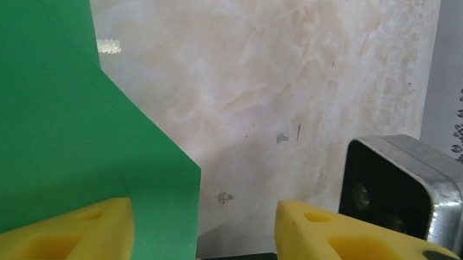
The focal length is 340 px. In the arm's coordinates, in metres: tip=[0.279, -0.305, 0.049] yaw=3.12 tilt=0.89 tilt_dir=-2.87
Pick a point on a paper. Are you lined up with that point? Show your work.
Paper: pixel (28, 98)
Going straight down, the gripper lands at: (182, 203)
Error right in the picture ≈ -0.035 m
Error up in the picture ≈ 0.036 m
Picture right, in the arm's axes = (cos(yaw), sin(yaw)) = (cos(3.12), sin(3.12)) = (-1.000, 0.022)
Picture up, in the arm's axes = (-sin(yaw), cos(yaw)) = (-0.022, -1.000)
Move = error right · picture right + error up · picture up = -0.035 · (-1.000, 0.022) + 0.036 · (-0.022, -1.000) = (0.034, -0.037) m
New position = tip + move = (0.279, -0.305) + (0.034, -0.037) = (0.313, -0.342) m
Distance to move = √(0.034² + (-0.037)²) = 0.050 m
Lined up (within 0.02 m)? 0.050 ≥ 0.02, so no
